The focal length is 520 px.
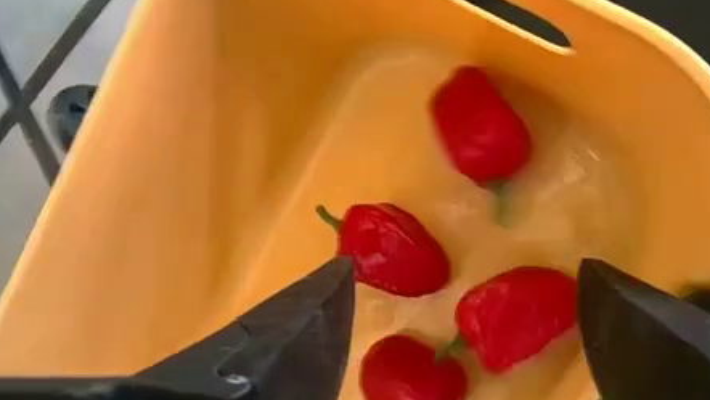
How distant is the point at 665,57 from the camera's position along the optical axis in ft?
0.275

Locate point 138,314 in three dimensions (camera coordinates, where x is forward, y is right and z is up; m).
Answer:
(0.182, -0.071, -0.038)

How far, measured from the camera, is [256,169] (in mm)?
192

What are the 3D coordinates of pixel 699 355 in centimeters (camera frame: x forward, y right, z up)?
(6.1, 4.4, -2.0)

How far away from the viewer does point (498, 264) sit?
164 mm

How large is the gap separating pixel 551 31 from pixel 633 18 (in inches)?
3.24

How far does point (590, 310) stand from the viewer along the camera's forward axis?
90 mm

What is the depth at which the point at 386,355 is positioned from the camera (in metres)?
0.165

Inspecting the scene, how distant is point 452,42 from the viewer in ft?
0.512

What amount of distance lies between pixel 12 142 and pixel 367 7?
1645 mm

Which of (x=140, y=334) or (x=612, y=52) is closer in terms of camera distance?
(x=612, y=52)

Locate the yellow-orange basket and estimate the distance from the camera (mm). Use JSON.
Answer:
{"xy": [235, 145], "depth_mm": 180}

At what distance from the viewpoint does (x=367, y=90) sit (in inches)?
7.35

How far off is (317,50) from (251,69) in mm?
23

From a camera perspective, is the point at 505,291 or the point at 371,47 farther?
the point at 371,47

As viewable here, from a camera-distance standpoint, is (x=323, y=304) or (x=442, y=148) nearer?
(x=323, y=304)

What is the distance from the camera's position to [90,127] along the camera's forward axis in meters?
0.139

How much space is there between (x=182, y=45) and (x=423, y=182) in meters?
0.085
